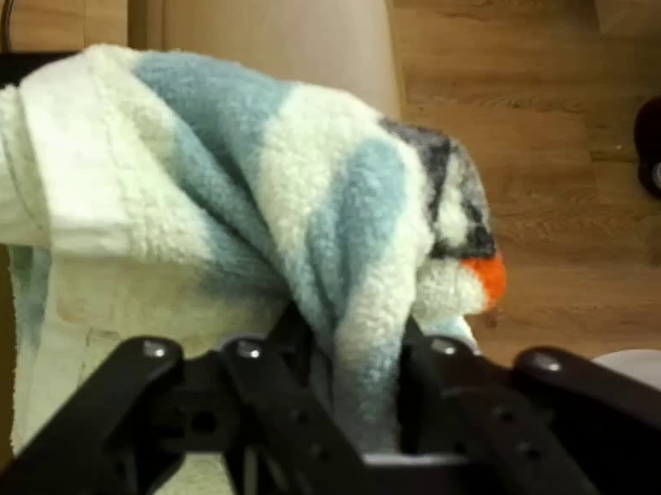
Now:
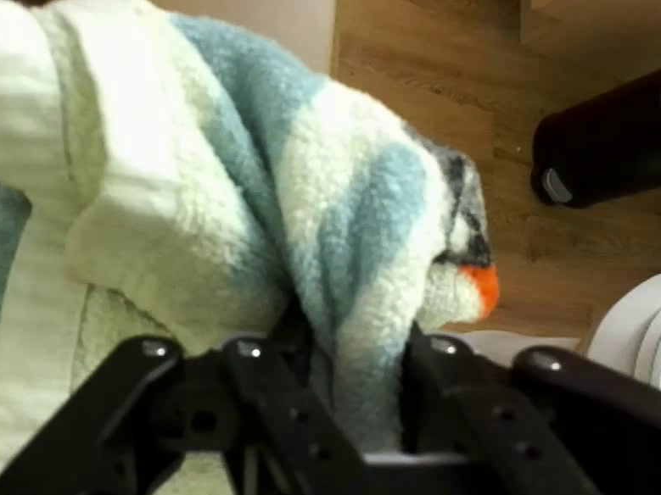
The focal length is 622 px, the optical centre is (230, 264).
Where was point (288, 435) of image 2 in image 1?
on the gripper
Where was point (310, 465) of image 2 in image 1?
on the gripper
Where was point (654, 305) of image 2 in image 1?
out of view
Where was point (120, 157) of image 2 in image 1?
moved
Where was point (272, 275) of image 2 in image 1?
moved
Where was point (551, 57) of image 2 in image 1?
[639, 37]
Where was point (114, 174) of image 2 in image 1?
moved
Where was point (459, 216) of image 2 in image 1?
moved
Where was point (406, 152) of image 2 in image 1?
moved
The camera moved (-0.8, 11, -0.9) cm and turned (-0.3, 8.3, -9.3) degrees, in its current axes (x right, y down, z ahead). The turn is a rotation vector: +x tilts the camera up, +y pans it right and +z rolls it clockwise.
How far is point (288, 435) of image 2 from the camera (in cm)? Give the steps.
Match in image 1: it moves with the camera, so can't triangulate
Depth ≈ 9.6 cm
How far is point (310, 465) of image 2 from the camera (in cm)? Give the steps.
Match in image 1: it moves with the camera, so can't triangulate
Depth ≈ 8.8 cm
